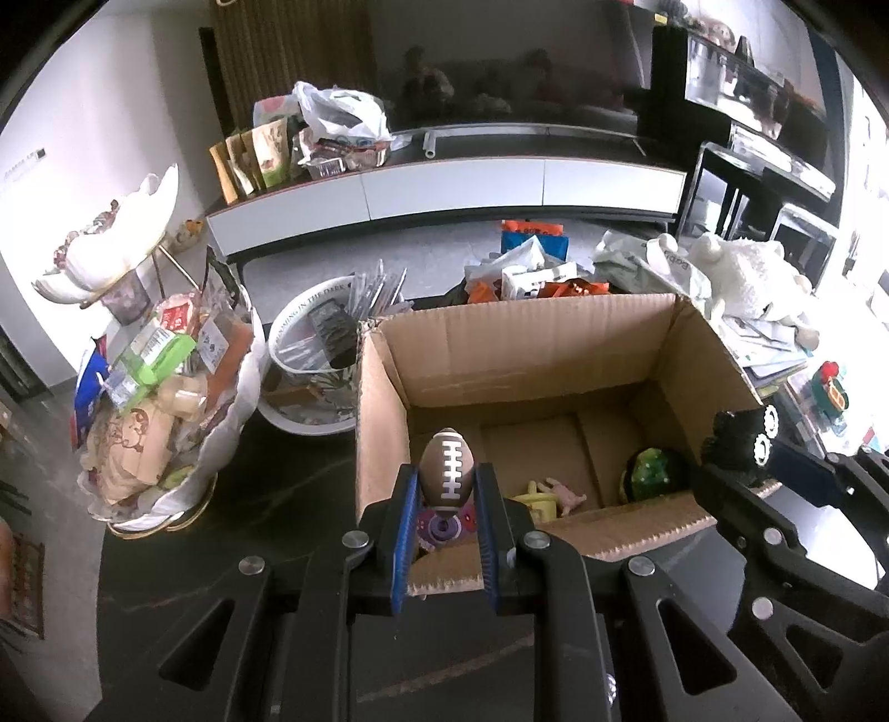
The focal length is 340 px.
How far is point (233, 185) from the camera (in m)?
0.994
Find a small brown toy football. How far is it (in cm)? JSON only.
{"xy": [445, 465], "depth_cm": 11.4}
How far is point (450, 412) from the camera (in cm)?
25.8
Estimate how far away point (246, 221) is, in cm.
106.8
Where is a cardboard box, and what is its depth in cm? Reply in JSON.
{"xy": [550, 387], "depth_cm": 23.9}
